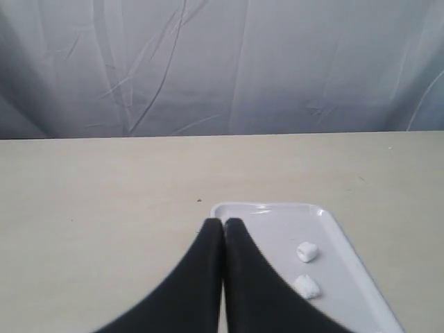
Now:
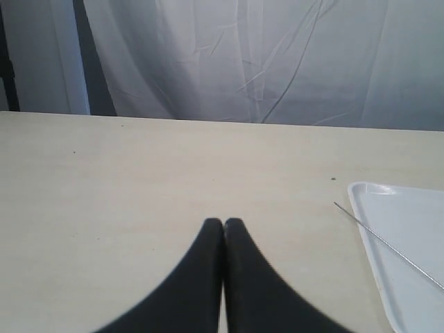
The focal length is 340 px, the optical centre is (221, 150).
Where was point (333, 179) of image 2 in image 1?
[199, 200]
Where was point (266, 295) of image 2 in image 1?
on the gripper
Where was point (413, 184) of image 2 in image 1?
[268, 195]
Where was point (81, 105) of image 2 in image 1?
out of view
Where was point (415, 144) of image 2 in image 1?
[272, 150]
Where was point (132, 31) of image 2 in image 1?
out of view
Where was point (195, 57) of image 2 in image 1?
[48, 60]
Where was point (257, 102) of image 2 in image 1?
[126, 108]
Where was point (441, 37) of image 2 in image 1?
[293, 46]
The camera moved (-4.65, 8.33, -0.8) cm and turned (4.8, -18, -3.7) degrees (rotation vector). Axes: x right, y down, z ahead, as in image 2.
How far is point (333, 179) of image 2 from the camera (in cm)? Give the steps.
In image 1: (199, 200)
Lens distortion: small
Corrected for the turn = (199, 200) rotated by (-4.8, 18, 3.7) degrees = (304, 234)
Disparity in y = 234 − 179 = 55 px
Pixels from centre = 234 − 150 = 84 px
Depth = (focal length × move down − pixels from centre × move ahead) / disparity = (340 × 8.33 − 84 × (-0.8)) / 55 = (2832.2 − (-67.2)) / 55 = 2899.4 / 55 = 52.7 cm
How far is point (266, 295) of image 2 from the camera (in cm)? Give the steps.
In image 1: it moves with the camera, so can't triangulate
Depth by eye ≈ 7.2 cm
